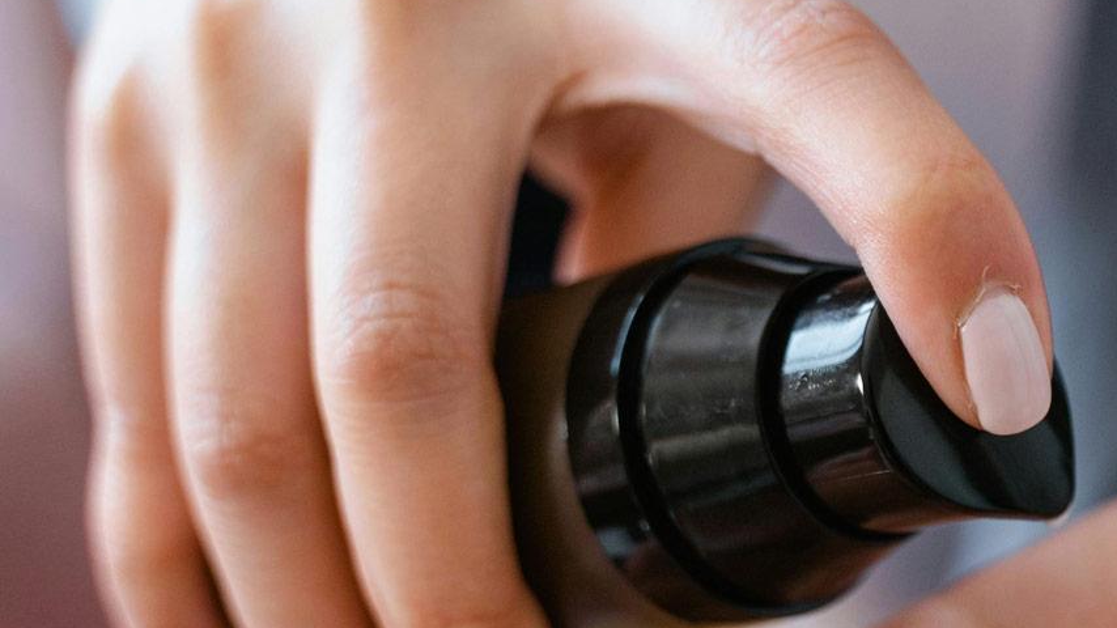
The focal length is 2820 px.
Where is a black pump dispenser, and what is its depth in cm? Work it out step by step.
Pixel: (735, 441)
Opposite edges: (509, 441), (1071, 446)
Apparent size = sqrt((1071 - 509)^2 + (446 - 441)^2) = 562 px
Actual size ≈ 5.3 cm
Distance = focal length * actual size / apparent size = 2820 * 5.3 / 562 = 26.6 cm
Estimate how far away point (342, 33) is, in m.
0.290
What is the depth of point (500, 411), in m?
0.283
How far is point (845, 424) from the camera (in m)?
0.251
